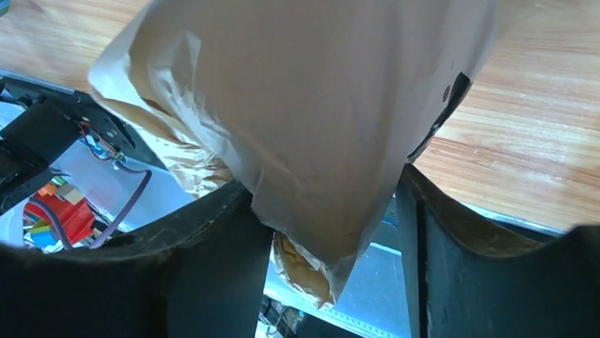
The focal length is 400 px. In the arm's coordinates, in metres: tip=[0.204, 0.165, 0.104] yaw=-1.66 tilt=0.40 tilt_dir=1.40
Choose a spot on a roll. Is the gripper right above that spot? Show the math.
Roll: pixel (324, 55)
Going straight down, the gripper lands at: (411, 27)
Error right in the picture ≈ 0.001 m
Error up in the picture ≈ 0.055 m, after correcting for the viewing angle (in raw pixels, the point is below the landing spot)
Picture right, in the arm's axes = (cos(yaw), sin(yaw)) = (cos(-1.66), sin(-1.66)) = (-0.089, -0.996)
Picture up, in the arm's axes = (-sin(yaw), cos(yaw)) = (0.996, -0.089)
Move = error right × picture right + error up × picture up = 0.001 × (-0.089, -0.996) + 0.055 × (0.996, -0.089) = (0.055, -0.006) m
New position = tip + move = (0.204, 0.165) + (0.055, -0.006) = (0.259, 0.159) m
Distance to move = √(0.055² + (-0.006)²) = 0.055 m
Lined up (within 0.02 m)? 0.055 ≥ 0.02, so no
